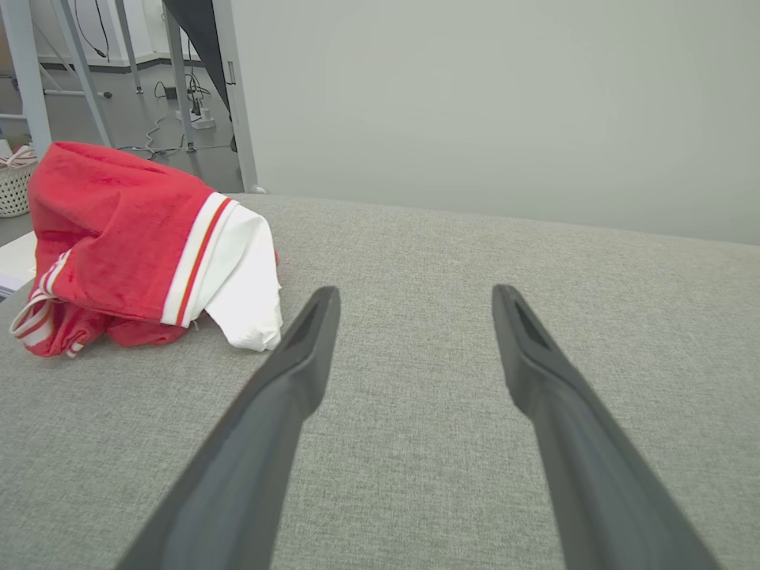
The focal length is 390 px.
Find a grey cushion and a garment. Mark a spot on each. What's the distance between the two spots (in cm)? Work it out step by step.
Grey cushion: pixel (733, 341), depth: about 28.6 cm
Garment: pixel (152, 252), depth: about 23.3 cm
Gap across the image: about 41.0 cm
Depth gap = 28.6 - 23.3 = 5.3 cm
Straight-line distance = sqrt(gap across the image^2 + depth gap^2) = sqrt(41.0^2 + 5.3^2) = 41.3 cm
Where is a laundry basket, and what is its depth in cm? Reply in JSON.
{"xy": [5, 199], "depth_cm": 98.2}
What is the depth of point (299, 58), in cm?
58.2
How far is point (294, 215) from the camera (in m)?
0.414
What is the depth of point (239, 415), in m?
0.068
